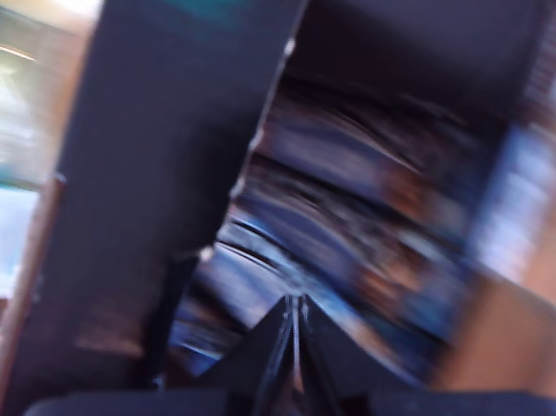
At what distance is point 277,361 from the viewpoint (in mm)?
94

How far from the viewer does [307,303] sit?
4.85 inches

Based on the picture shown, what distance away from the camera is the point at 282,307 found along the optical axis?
12.1 cm

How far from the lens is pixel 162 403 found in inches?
2.23

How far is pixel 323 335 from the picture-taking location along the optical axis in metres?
0.10

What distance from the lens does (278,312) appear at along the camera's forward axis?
4.61 inches

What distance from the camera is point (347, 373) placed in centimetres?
8.5

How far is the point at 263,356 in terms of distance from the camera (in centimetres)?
9.2

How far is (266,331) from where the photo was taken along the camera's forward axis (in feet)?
0.34
